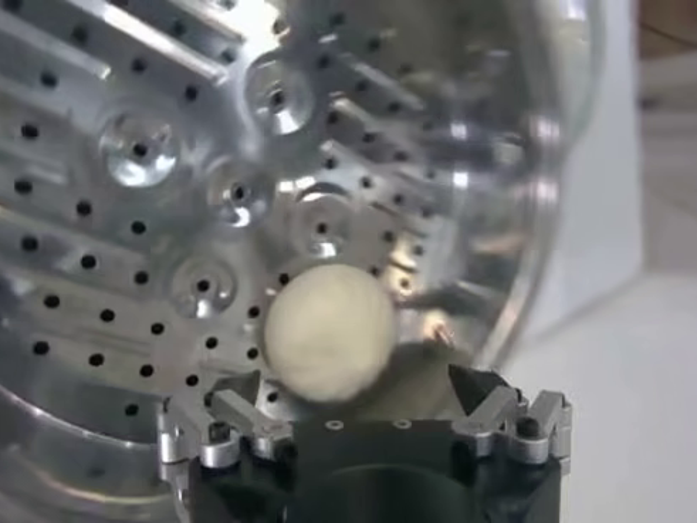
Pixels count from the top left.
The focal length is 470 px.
[request] Depth to the bun at <331, 334>, please. I need it in millimeters. Reply in plain English.
[reply] The camera sees the bun at <331, 334> at a depth of 244 millimeters.
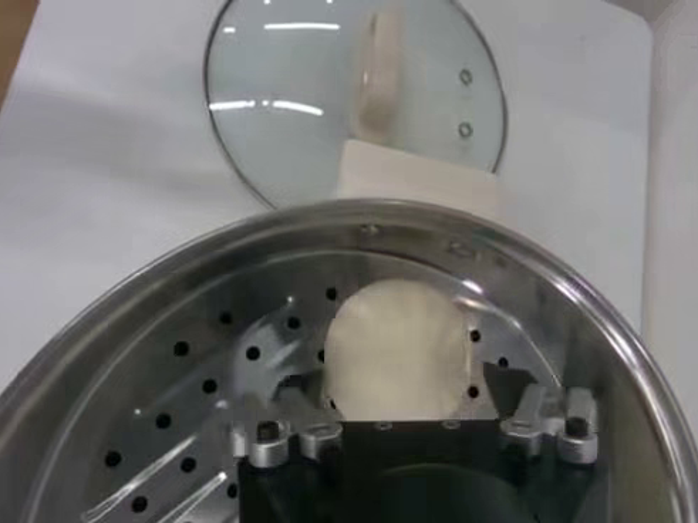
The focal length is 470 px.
[request] Depth to the baozi at <395, 348>, please. I need it in millimeters. Reply in plain English.
[reply] The camera sees the baozi at <395, 348> at a depth of 226 millimeters.
